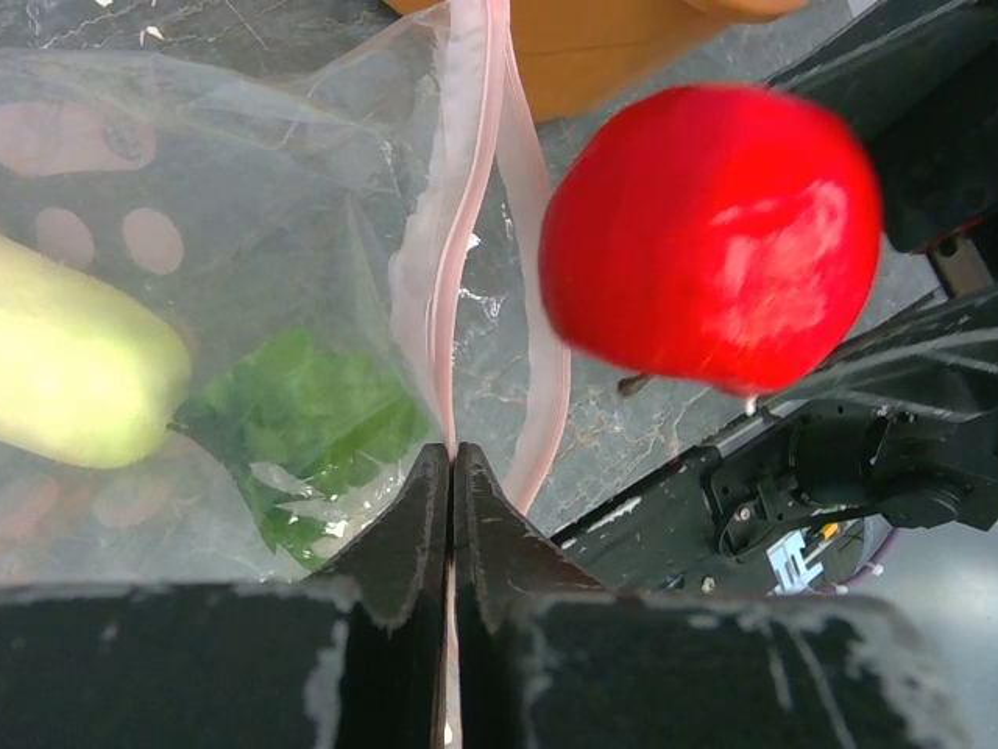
To grasp the red apple, what opening width is needed?
(a) 13 cm
(b) 7 cm
b
So how far away from us is the red apple in this picture?
(a) 27 cm
(b) 57 cm
(c) 13 cm
(d) 120 cm
c
